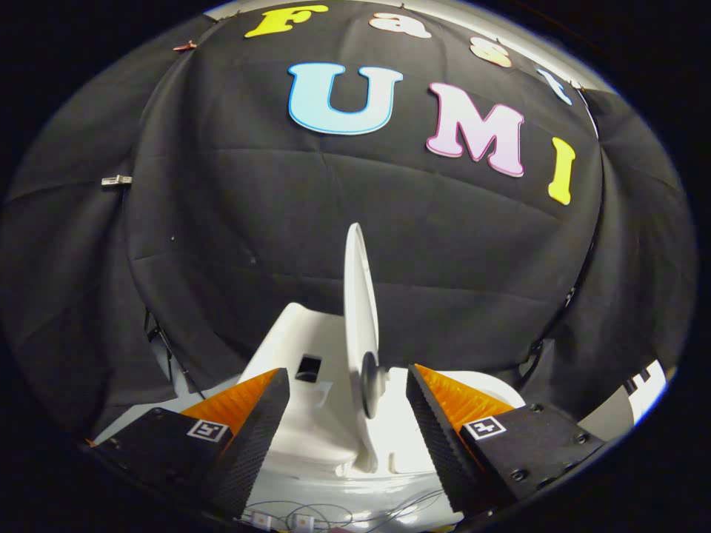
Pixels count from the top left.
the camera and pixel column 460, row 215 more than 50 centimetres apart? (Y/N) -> Y
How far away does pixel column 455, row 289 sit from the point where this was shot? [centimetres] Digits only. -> 76.6
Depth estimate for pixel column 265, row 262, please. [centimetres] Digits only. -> 68.0
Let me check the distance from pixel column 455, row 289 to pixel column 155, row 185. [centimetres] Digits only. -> 107.9
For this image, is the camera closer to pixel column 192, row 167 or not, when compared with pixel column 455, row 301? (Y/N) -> Y
